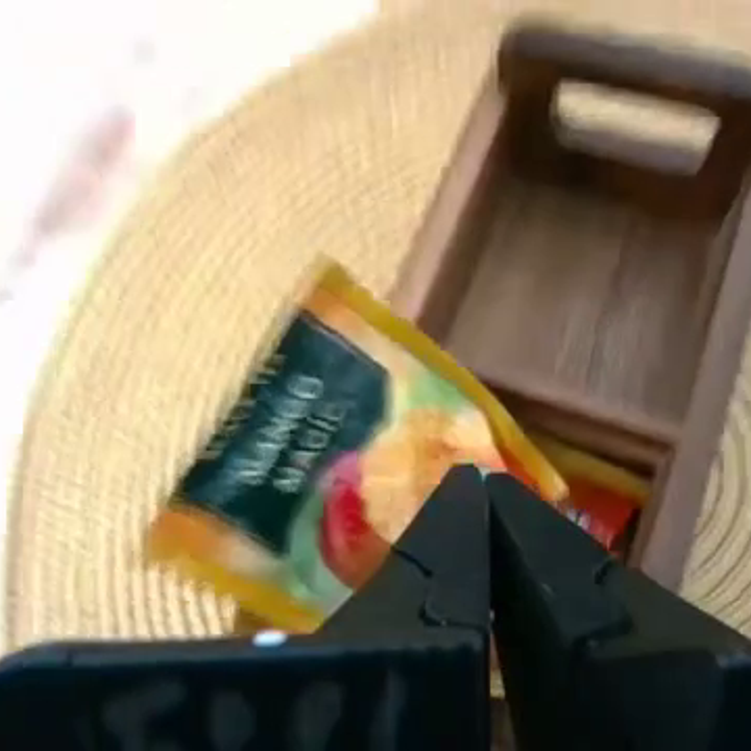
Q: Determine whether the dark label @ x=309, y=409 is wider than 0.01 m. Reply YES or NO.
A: YES.
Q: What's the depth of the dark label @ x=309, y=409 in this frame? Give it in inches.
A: ~5.2 in.
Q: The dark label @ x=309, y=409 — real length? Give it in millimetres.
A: ~41 mm.
